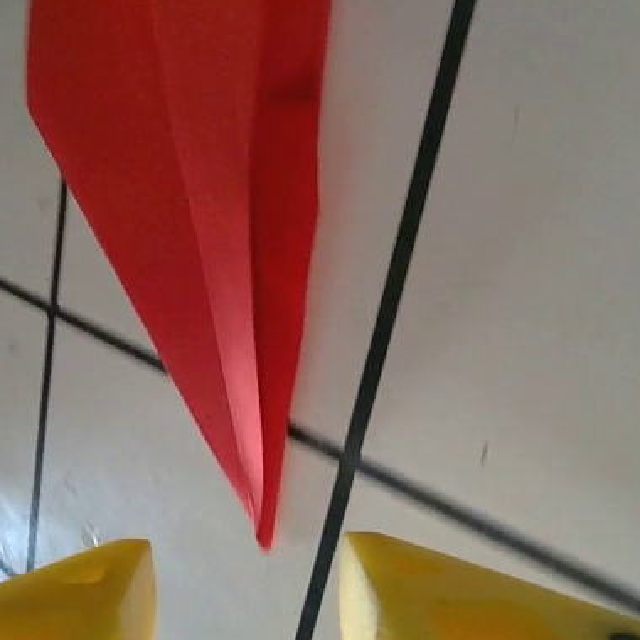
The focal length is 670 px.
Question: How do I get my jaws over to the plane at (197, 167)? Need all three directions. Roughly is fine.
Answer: 1 centimeter left, 4 centimeters up, 8 centimeters forward

